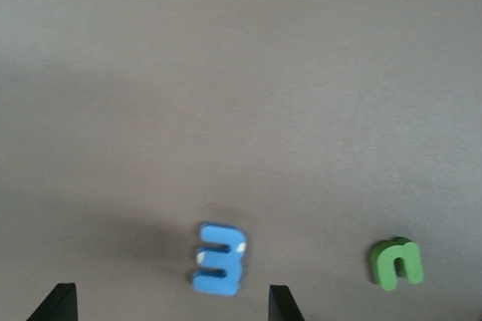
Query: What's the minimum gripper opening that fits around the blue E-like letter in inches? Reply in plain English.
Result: The real width of the blue E-like letter is roughly 0.9 inches.
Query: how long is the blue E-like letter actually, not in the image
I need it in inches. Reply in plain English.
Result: Physically, the blue E-like letter is about 1.5 inches in length.
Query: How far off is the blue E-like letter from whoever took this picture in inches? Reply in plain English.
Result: The blue E-like letter appears at a camera distance of 7.9 inches.
